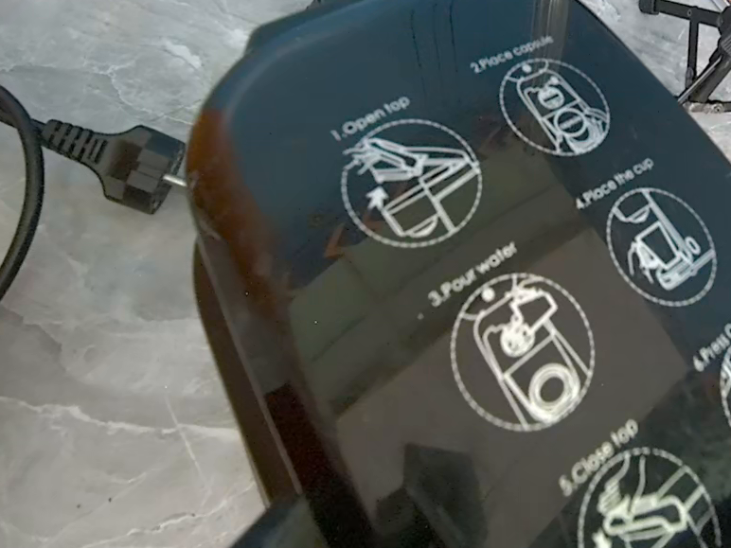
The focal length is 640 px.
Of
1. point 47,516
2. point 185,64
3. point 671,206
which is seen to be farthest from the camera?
point 185,64

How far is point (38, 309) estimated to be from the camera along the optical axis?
35.1 cm

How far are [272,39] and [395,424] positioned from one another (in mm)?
68

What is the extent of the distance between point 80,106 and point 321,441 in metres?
0.337

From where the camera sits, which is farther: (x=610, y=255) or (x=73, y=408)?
(x=73, y=408)

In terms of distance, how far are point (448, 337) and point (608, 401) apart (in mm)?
27

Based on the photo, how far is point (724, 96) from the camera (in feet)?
1.381

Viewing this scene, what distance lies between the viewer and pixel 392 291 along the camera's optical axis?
10.5cm

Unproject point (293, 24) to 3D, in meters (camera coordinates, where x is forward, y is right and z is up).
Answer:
(0.122, -0.013, 0.044)

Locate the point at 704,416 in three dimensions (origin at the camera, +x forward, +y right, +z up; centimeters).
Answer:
(9.4, 5.3, -2.2)

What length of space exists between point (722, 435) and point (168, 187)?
31.5cm

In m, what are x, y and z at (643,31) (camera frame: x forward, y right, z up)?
(0.438, 0.208, 0.173)

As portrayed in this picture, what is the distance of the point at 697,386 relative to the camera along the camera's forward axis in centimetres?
9.6

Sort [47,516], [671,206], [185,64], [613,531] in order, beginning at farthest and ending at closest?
[185,64] → [47,516] → [671,206] → [613,531]

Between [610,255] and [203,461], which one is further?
[203,461]

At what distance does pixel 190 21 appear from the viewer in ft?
1.354

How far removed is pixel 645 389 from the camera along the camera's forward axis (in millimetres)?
96

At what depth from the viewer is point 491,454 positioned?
9.5cm

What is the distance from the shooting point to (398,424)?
99mm

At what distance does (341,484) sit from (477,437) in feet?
0.064

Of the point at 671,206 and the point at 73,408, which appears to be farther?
the point at 73,408

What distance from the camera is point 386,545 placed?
9.6 cm

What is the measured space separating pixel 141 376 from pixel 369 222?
0.839ft
